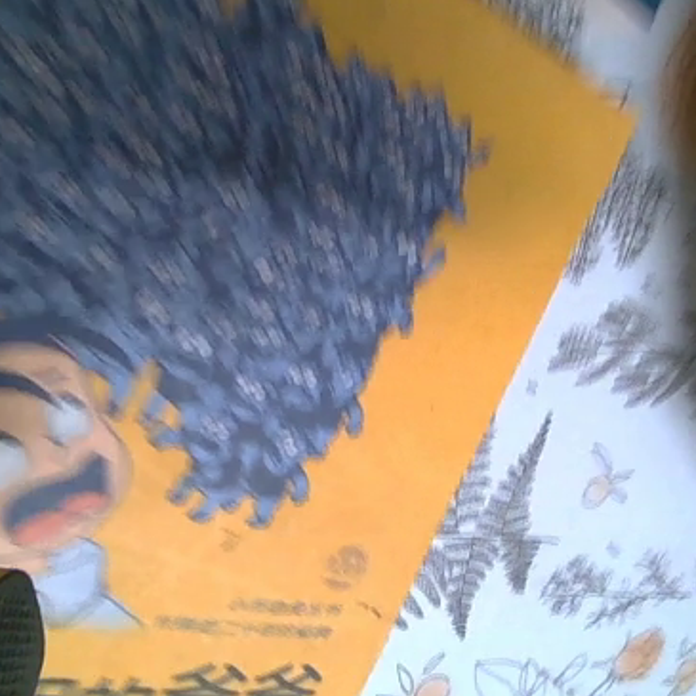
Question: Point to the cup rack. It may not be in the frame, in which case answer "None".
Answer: None

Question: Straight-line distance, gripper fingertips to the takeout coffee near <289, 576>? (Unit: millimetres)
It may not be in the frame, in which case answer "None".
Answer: None

